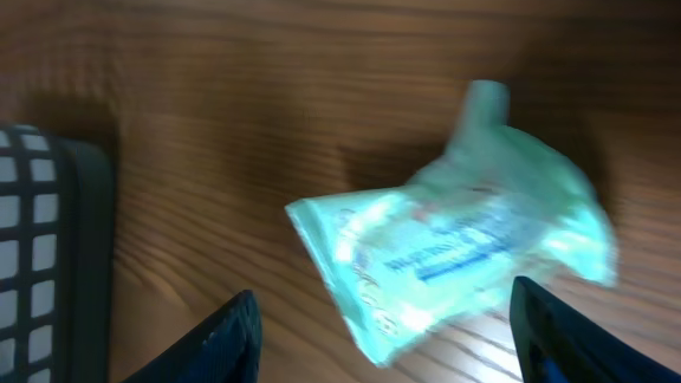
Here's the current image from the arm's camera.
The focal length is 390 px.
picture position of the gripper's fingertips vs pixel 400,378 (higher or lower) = Higher.
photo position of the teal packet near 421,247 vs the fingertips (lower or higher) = Higher.
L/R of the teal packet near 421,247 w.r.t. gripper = Right.
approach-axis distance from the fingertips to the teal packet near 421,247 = 4.6 cm.
